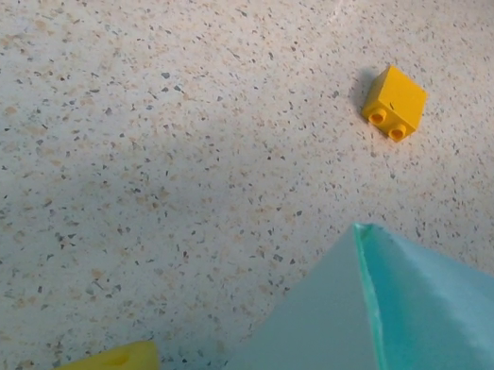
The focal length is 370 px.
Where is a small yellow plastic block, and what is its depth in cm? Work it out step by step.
Position in the image: (394, 102)
Endpoints: (371, 85), (419, 124)
Size in the image = sqrt((419 - 371)^2 + (124 - 85)^2) = 62 px
Actual size ≈ 3.9 cm
Distance from the camera = focal length * actual size / size in the image = 370 * 3.9 / 62 = 23.3 cm
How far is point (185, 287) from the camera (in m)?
0.150
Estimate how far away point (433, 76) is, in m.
0.277
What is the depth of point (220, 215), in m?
0.168
